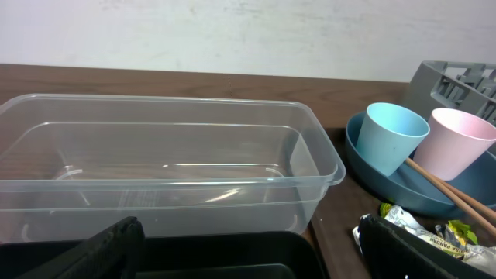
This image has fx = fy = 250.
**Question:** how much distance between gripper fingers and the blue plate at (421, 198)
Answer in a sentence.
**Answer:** Measured at the fingertips, my distance to the blue plate at (421, 198) is 27 centimeters.

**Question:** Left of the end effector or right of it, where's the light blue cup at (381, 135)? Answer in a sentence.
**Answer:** Relative to the gripper, the light blue cup at (381, 135) is on the right.

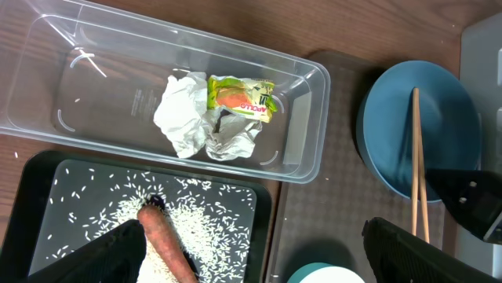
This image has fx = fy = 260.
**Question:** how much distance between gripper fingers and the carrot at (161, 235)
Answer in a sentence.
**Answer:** Measured at the fingertips, my distance to the carrot at (161, 235) is 24 centimeters.

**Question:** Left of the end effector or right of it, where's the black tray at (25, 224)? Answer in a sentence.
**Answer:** Relative to the gripper, the black tray at (25, 224) is on the left.

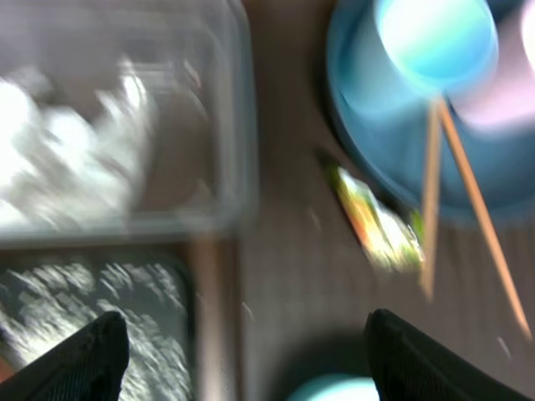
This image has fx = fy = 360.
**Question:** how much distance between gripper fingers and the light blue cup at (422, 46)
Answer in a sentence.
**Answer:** Measured at the fingertips, my distance to the light blue cup at (422, 46) is 22 centimeters.

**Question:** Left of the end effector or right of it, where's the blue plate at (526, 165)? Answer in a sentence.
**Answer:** Relative to the gripper, the blue plate at (526, 165) is on the right.

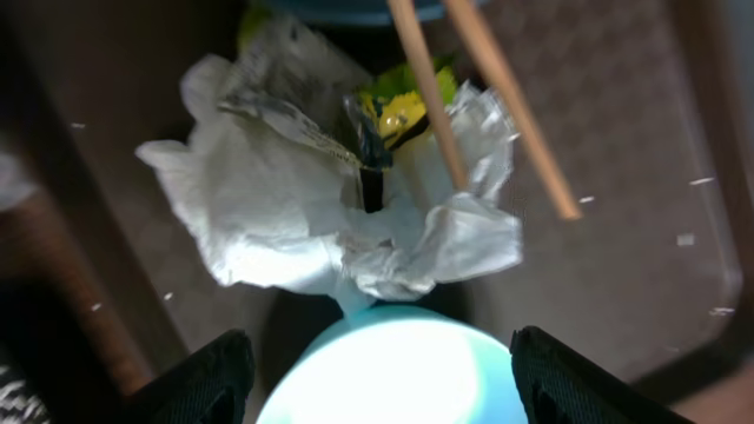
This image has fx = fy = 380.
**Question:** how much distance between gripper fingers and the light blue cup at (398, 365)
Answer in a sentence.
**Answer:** Measured at the fingertips, my distance to the light blue cup at (398, 365) is 10 centimeters.

